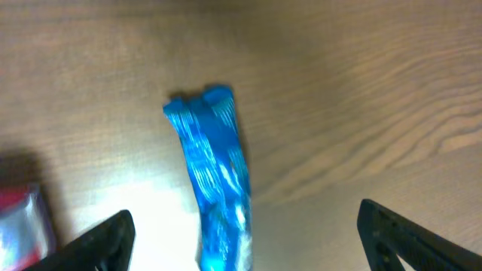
> how much do we shift the wrist sideways to center the fingers on the purple-blue Carefree package at pixel <201, 116>
A) 31 mm right
B) 31 mm left
B
> Is the gripper going to be short of the purple-blue Carefree package at pixel <201, 116> even after moving 200 mm in the direction it points?
A) No
B) Yes
A
